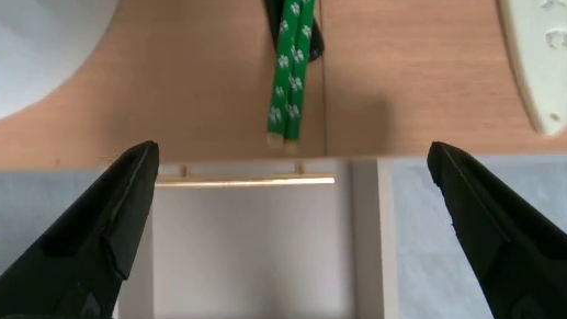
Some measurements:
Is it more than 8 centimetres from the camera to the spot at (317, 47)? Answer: Yes
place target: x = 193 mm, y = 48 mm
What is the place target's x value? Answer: The place target's x value is 193 mm.
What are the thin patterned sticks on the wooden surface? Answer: A pair of chopsticks
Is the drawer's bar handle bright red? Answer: No, it's gold or brass-coloured.
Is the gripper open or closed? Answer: Open
